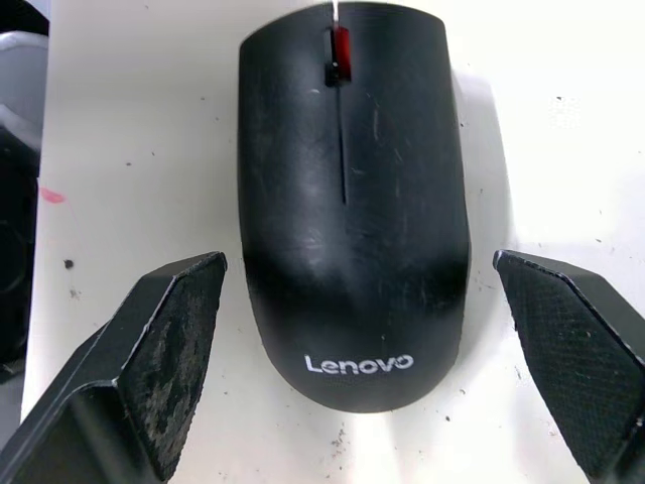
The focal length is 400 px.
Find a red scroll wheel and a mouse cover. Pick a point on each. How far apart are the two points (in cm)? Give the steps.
Red scroll wheel: pixel (343, 45), depth ≈ 9.9 cm
Mouse cover: pixel (353, 222), depth ≈ 9.3 cm
Gap across the image ≈ 4.5 cm
Depth gap = 9.9 − 9.3 = 0.6 cm
Straight-line distance = √(gap across the image² + depth gap²) = √(4.5² + 0.6²) = 4.5 cm
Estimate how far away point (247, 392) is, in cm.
12.0
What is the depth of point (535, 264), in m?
0.09
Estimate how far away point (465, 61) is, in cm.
12.9
